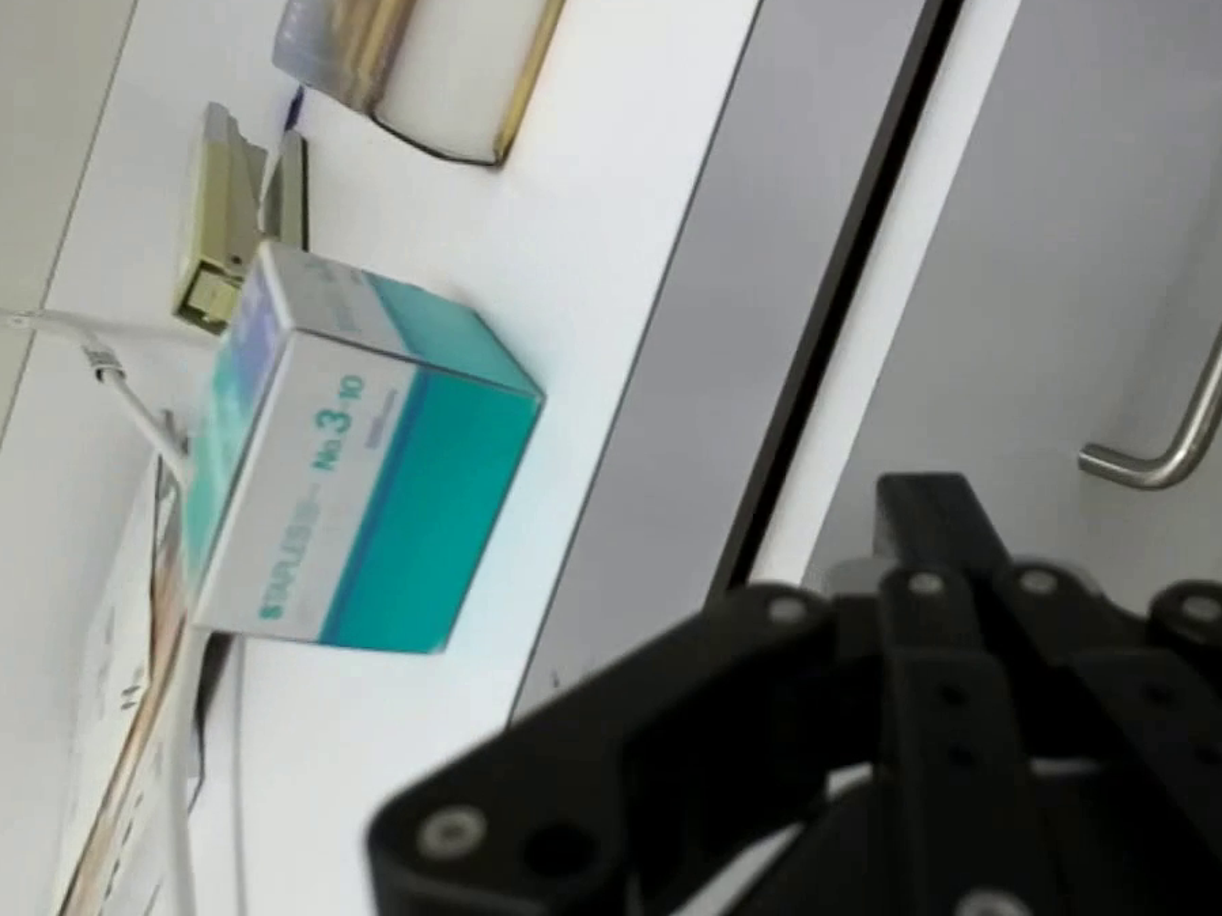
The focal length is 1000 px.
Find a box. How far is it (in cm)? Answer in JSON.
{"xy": [371, 401], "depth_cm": 22.1}
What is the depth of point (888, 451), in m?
0.18
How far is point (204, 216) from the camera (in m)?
0.52
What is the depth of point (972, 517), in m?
0.15
